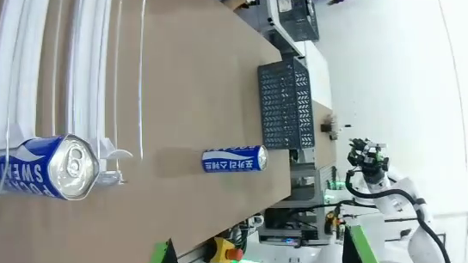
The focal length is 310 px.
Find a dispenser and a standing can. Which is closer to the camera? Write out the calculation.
Dispenser: at (23, 34), depth ≈ 28.0 cm
Standing can: at (234, 160), depth ≈ 63.2 cm
Compare the depths: 28.0 < 63.2
Answer: dispenser
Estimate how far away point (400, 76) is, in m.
4.004
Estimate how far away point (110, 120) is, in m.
0.426
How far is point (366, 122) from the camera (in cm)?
424.5
